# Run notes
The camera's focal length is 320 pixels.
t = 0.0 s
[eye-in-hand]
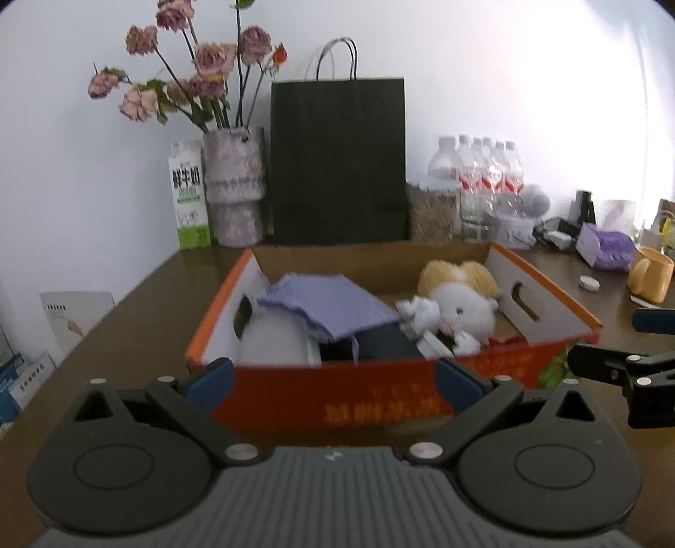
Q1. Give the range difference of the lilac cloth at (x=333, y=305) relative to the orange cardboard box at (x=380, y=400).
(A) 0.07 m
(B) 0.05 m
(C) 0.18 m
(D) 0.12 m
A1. A

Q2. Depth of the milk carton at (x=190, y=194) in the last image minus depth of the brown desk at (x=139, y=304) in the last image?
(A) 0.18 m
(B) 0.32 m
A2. A

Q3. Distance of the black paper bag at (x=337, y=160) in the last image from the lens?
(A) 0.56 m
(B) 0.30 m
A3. A

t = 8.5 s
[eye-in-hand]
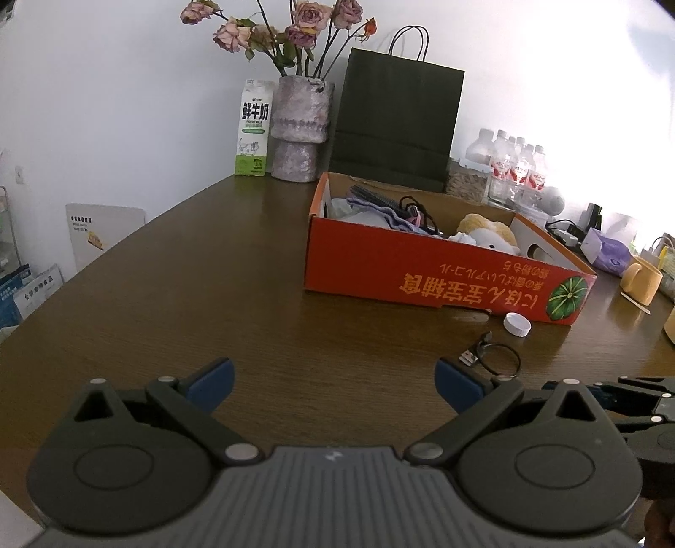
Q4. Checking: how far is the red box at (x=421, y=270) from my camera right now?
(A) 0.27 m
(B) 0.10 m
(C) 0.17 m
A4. A

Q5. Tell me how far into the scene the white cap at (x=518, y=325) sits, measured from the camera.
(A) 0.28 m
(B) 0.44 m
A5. A

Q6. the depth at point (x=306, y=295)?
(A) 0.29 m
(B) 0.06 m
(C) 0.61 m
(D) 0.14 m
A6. A

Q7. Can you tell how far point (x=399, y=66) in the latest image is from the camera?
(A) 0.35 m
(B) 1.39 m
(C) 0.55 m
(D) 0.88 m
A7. C

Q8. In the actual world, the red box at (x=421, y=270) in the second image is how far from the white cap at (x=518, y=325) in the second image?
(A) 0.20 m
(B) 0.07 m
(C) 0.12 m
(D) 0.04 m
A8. C

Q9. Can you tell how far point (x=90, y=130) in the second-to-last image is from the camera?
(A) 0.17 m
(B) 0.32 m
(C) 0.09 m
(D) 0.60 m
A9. D

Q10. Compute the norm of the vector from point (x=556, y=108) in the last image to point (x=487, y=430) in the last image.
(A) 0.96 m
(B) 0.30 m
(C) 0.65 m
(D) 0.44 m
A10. A

